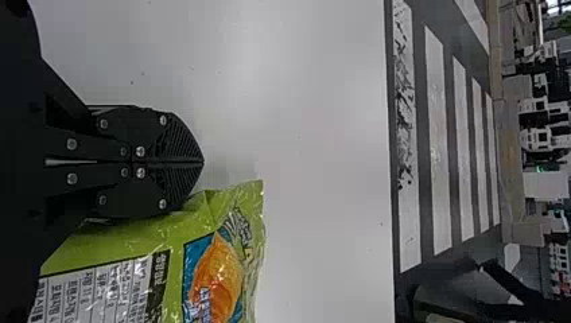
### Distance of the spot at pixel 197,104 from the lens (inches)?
9.2

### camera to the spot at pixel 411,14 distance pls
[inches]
104.2

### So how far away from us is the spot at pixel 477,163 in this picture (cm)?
413.0

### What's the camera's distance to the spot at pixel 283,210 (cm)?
29.3

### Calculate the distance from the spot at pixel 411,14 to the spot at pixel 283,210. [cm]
294.8

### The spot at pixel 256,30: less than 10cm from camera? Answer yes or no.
No

